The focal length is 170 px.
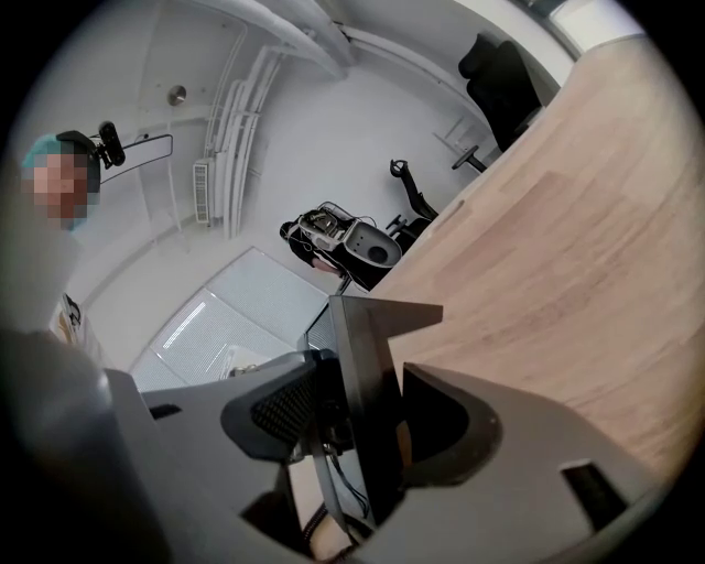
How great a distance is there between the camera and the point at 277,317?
2216 mm

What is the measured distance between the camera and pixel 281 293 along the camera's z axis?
245.5 centimetres

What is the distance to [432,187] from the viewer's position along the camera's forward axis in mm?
1594

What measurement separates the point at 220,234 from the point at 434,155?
3299 millimetres

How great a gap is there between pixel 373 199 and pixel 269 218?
5.660ft

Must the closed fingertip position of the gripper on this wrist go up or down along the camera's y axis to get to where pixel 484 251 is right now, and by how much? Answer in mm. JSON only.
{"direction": "up", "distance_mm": 94}

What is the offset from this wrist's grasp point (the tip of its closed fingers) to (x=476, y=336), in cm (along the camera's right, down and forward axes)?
(12.4, 0.0, 3.1)

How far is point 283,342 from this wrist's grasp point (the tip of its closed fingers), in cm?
232.9

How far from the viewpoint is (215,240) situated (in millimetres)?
2238

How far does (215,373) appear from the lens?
1.43 metres

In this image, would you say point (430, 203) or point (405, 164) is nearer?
point (405, 164)

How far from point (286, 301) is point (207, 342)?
1.22 m

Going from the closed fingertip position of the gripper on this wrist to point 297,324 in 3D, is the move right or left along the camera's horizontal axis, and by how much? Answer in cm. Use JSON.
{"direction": "left", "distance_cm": 83.7}

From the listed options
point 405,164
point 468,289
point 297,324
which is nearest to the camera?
point 468,289

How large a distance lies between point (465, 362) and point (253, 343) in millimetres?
2330

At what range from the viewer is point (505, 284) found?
0.441 ft

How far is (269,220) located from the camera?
8.128ft

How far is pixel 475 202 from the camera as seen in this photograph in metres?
0.27

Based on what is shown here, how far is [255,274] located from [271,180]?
1.45m

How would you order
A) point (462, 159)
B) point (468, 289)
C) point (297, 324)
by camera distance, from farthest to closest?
1. point (297, 324)
2. point (462, 159)
3. point (468, 289)

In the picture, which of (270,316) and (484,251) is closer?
(484,251)

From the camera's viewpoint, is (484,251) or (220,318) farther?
(220,318)

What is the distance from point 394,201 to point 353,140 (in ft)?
2.77

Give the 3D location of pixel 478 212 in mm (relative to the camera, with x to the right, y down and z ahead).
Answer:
(217, -124, 242)

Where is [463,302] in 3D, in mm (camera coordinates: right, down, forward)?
(129, 24, 180)

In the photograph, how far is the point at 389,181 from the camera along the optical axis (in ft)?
5.57

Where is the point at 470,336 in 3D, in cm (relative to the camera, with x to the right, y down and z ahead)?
(11.6, 5.4, 14.4)
